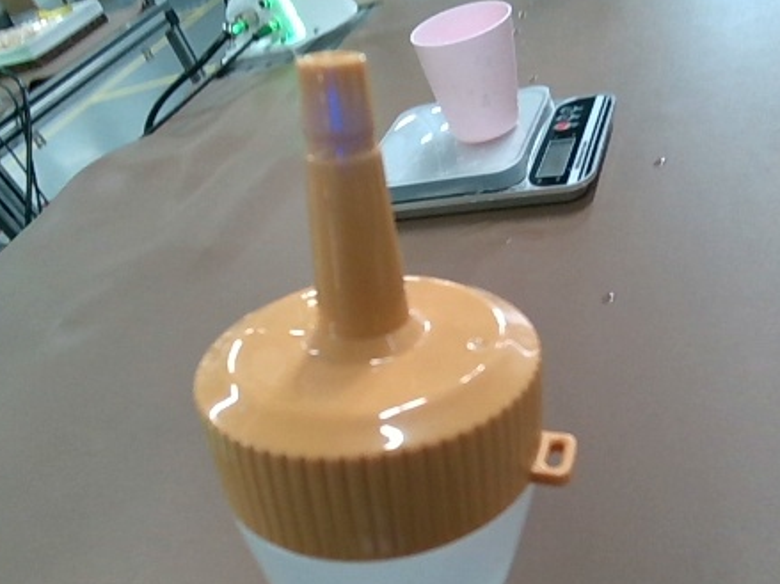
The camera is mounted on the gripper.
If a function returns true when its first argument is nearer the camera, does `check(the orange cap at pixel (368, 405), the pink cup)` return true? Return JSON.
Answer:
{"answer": "yes"}
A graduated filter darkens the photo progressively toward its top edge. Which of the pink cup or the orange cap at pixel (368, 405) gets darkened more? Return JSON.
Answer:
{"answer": "the pink cup"}
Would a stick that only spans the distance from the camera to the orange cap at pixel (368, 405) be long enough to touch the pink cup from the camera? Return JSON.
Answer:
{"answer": "no"}
